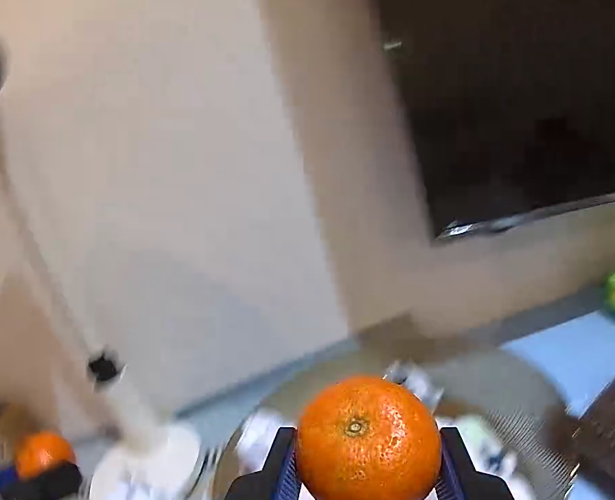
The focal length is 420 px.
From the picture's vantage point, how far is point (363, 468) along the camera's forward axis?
86 millimetres

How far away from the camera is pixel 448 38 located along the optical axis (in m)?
0.307

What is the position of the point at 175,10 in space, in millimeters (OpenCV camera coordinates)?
(-144, -256, 382)

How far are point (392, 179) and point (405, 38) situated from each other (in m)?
0.168

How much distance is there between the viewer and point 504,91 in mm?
318

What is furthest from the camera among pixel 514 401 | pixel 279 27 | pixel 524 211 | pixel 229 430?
pixel 229 430

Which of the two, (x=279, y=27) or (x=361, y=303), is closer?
(x=279, y=27)

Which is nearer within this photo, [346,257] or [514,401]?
[514,401]

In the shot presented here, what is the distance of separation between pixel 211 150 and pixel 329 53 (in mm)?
155

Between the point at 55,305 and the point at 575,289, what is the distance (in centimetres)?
67.9

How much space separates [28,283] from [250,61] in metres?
0.367

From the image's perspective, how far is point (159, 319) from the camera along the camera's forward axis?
18.62 inches

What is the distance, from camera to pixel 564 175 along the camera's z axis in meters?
0.337

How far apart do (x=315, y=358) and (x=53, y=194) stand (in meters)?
0.370

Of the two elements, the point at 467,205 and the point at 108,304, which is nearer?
the point at 467,205

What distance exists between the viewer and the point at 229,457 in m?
0.308

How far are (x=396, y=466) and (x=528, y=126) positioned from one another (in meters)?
0.336

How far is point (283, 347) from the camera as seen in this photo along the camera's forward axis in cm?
49.2

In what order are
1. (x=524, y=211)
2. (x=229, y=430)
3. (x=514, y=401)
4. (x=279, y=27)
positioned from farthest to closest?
1. (x=229, y=430)
2. (x=279, y=27)
3. (x=524, y=211)
4. (x=514, y=401)

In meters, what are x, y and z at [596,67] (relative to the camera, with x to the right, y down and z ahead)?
(0.261, -0.191, 0.310)

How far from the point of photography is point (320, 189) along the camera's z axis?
444 mm

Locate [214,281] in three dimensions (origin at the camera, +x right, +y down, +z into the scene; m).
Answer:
(-0.104, 0.032, 0.465)

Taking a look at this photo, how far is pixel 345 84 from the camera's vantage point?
0.414 m
